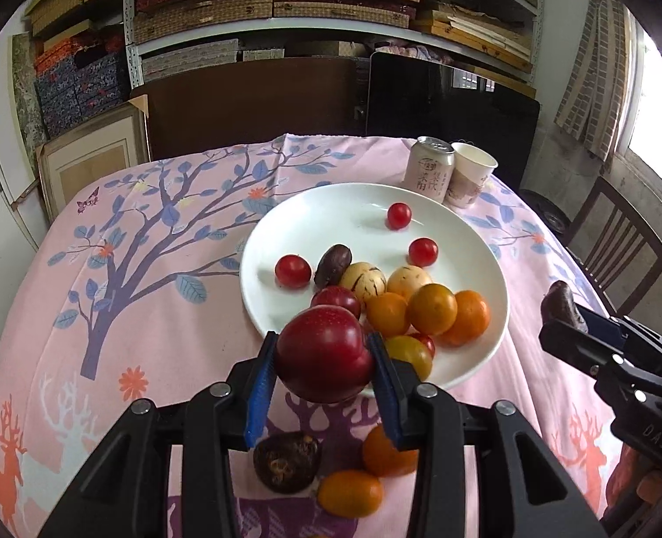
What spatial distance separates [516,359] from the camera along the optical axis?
0.678 ft

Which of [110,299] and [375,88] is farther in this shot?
[375,88]

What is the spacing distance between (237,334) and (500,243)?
340 mm

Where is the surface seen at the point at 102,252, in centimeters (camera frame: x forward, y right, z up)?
(26.2, -30.1, 2.3)

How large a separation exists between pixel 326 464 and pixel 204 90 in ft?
3.643

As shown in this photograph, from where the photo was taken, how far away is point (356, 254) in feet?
0.928

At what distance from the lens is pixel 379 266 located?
27.3 cm

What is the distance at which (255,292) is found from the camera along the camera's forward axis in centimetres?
21.3

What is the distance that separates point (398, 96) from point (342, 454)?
108.2cm

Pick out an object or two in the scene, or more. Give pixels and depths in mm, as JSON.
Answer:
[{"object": "dark round fruit", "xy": [287, 462], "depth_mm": 133}, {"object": "pink tablecloth", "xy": [159, 326], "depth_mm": 208}, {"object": "white plate", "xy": [326, 211], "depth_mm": 310}, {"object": "red plum", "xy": [324, 354], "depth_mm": 92}]

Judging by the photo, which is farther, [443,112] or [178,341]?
[443,112]

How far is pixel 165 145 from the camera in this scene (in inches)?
33.19

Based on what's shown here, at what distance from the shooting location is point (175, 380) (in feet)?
0.582

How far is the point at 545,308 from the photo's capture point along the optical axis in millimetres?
114

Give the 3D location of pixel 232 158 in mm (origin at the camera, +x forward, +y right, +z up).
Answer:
(412, -167, 190)

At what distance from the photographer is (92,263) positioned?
0.814 ft

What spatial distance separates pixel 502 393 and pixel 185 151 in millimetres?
1169

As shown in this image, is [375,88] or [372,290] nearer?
[372,290]
